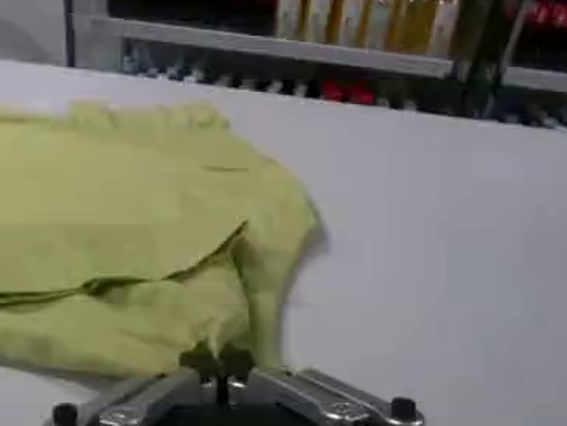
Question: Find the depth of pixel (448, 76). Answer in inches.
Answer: 52.6

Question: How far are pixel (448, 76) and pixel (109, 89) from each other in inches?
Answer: 38.6

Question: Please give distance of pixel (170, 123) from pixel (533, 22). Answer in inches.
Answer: 42.5

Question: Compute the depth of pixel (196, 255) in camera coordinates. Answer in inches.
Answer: 11.7

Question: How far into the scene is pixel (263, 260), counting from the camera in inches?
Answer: 12.2

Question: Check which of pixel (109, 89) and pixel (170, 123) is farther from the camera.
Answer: pixel (109, 89)

